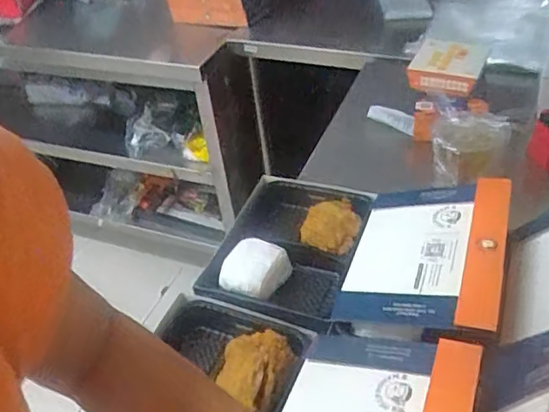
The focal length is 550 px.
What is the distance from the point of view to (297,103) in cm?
128.6

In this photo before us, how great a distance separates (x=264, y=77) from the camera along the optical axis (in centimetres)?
126.5

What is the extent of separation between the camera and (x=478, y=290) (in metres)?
0.563

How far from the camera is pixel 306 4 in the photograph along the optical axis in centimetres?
140.6

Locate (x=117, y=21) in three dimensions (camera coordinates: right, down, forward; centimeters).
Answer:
(-43.2, -50.6, 149.8)

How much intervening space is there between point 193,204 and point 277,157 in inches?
13.21

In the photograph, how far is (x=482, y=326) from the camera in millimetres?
529

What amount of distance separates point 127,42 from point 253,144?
0.472 m

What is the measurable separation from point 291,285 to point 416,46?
23.78 inches

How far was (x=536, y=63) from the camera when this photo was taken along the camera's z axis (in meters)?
1.006

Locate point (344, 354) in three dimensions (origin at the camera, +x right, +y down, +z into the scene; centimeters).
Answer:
(7.1, 15.0, 57.0)

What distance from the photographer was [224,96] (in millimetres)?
1333

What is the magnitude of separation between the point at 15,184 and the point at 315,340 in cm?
39.7

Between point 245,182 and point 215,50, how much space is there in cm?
34.4

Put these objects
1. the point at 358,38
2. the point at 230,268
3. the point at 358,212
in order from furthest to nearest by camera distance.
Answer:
the point at 358,38 → the point at 358,212 → the point at 230,268

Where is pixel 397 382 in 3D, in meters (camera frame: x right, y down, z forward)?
(0.112, 0.161, 0.514)

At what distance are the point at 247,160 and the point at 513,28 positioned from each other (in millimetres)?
686

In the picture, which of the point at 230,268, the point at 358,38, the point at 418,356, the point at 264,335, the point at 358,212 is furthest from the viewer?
the point at 358,38

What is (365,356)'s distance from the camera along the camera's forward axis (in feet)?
1.822

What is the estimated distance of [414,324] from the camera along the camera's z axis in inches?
22.54

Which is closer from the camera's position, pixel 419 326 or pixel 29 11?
pixel 419 326

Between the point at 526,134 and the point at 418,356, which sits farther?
the point at 526,134

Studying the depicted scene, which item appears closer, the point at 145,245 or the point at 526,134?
the point at 526,134
